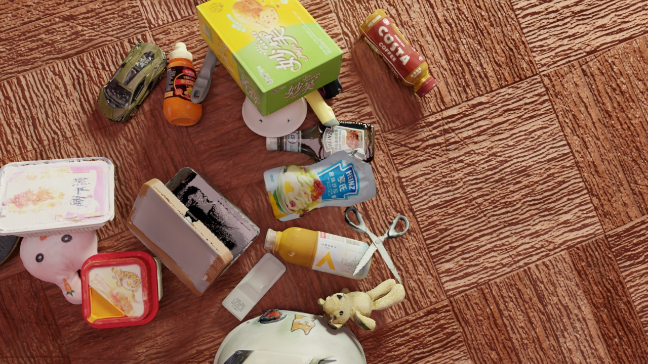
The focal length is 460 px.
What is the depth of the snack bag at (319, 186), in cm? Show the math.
Edges: (269, 198), (372, 171)
Physical size ≈ 19.1 cm
Apparent size = √((372 - 269)² + (198 - 171)²) = 106 px
Distance from the camera = focal length × physical size / apparent size = 460 × 19.1 / 106 = 82.9 cm
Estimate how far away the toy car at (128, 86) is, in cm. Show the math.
Edges: (159, 47), (105, 117)
Physical size ≈ 15.8 cm
Apparent size = √((159 - 105)² + (117 - 47)²) = 88 px
Distance from the camera = focal length × physical size / apparent size = 460 × 15.8 / 88 = 82.6 cm
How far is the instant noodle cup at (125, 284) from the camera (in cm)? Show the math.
Edges: (81, 289), (158, 289)
Physical size ≈ 12.8 cm
Apparent size = 158 - 81 = 77 px
Distance from the camera = focal length × physical size / apparent size = 460 × 12.8 / 77 = 76.5 cm
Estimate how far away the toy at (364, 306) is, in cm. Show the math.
Edges: (322, 309), (405, 292)
Physical size ≈ 14.8 cm
Apparent size = √((405 - 322)² + (309 - 292)²) = 85 px
Distance from the camera = focal length × physical size / apparent size = 460 × 14.8 / 85 = 80.1 cm
